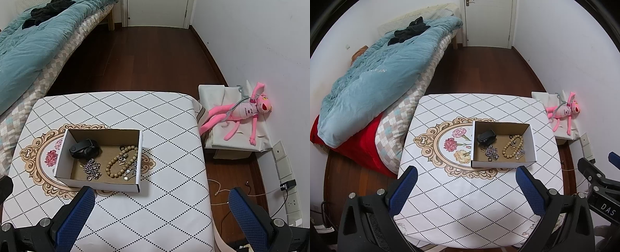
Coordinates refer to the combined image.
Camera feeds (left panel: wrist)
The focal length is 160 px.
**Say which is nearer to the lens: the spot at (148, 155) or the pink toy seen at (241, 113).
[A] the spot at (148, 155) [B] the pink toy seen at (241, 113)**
A

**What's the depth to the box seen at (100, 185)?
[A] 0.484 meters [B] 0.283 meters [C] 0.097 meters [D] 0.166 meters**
B

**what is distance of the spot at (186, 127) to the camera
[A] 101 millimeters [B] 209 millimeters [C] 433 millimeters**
C

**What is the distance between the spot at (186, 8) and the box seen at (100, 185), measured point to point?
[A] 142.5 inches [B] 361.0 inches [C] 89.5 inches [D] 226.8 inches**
C

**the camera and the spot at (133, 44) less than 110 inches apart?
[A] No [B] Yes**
B

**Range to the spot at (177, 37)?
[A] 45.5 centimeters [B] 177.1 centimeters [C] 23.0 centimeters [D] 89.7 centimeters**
B

